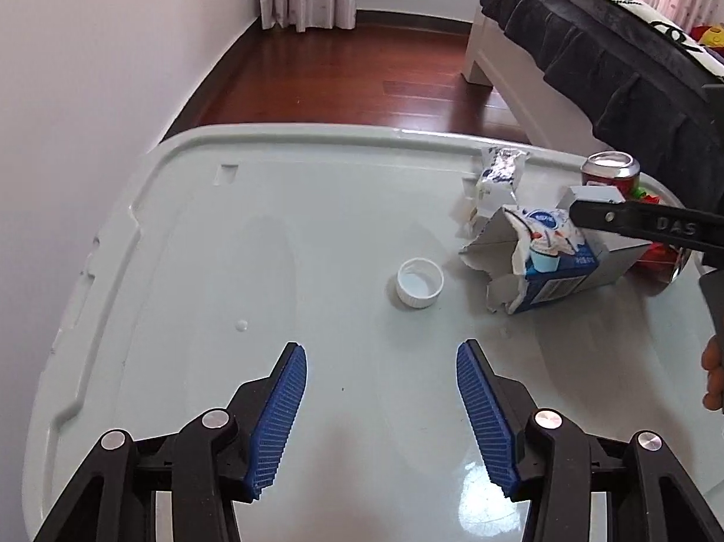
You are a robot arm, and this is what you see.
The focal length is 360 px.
Would a gripper nudging the carton at (x=551, y=264) straight to the image's vertical midline push it left or right? Return JSON.
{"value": "left"}
For someone behind the camera facing the same way, is the carton at (x=551, y=264) on their right-hand side? Return JSON.
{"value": "yes"}
